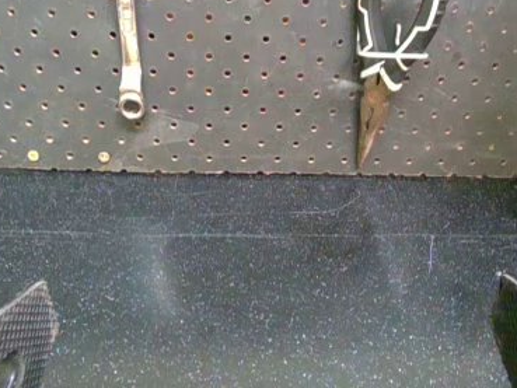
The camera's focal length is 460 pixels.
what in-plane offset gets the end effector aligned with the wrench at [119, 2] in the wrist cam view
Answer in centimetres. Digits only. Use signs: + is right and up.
[-10.7, +2.2]

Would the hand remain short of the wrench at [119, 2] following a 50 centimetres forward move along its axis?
no

